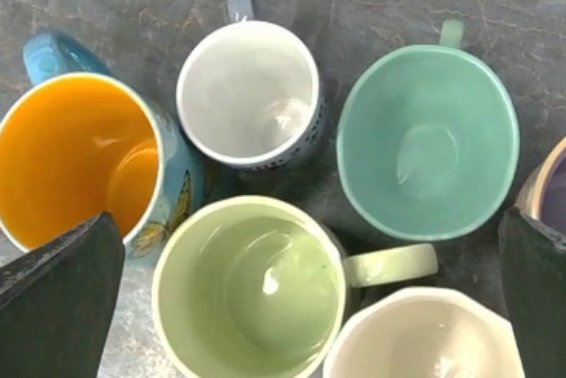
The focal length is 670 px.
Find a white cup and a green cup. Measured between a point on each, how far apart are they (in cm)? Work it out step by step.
White cup: pixel (248, 81), depth ≈ 33.7 cm
Green cup: pixel (430, 121), depth ≈ 37.3 cm
Difference across the image ≈ 10.0 cm
Depth difference = 37.3 - 33.7 = 3.6 cm
Straight-line distance = √(difference across the image² + depth difference²) = √(10.0² + 3.6²) = 10.6 cm
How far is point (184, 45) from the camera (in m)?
0.418
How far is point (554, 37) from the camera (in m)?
0.378
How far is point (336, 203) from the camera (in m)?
0.383
